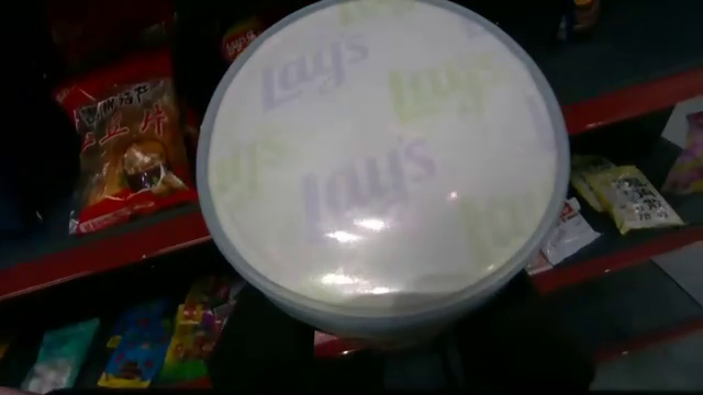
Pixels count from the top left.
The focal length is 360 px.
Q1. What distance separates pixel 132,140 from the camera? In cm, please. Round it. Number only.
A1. 49

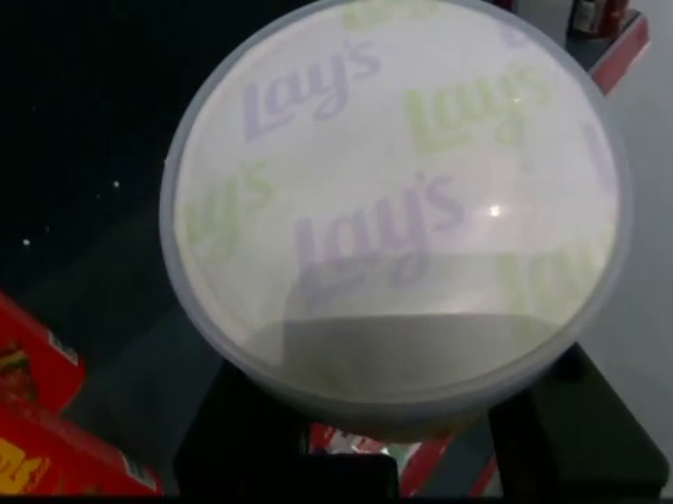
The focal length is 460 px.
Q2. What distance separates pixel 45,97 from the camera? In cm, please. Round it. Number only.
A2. 42

